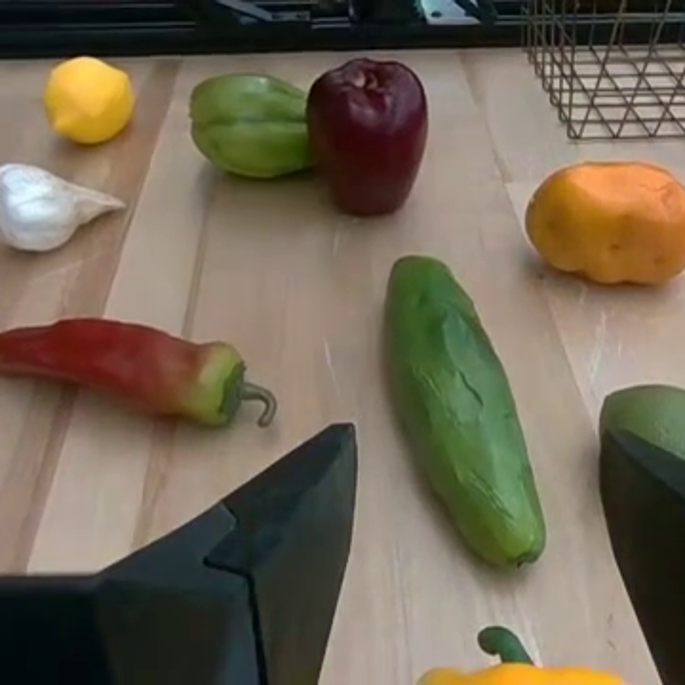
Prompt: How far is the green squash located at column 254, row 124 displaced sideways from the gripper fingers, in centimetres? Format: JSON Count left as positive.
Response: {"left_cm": 11.6}

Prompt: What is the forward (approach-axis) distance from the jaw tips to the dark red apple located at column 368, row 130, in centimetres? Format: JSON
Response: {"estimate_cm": 25.3}

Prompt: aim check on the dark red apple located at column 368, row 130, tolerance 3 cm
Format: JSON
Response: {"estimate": false}

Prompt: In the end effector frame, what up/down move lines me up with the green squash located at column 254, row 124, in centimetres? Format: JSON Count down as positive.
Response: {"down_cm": -5.0}

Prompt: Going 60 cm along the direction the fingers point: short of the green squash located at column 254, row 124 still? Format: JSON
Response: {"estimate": false}

